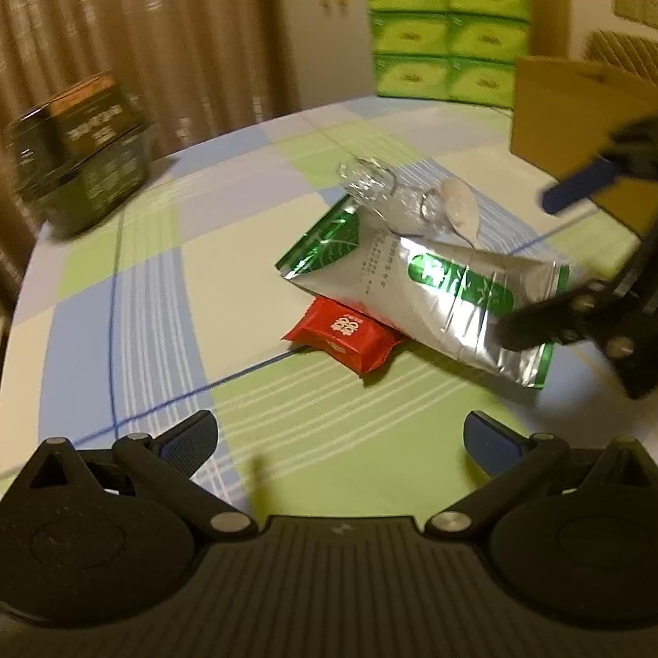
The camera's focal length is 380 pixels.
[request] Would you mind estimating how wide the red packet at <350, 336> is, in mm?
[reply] 30mm
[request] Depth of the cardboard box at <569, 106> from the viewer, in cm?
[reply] 27.6cm
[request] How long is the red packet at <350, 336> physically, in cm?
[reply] 5.7cm
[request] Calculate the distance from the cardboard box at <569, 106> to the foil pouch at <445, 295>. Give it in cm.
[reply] 27.2cm
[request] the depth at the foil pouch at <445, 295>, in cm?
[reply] 19.5cm
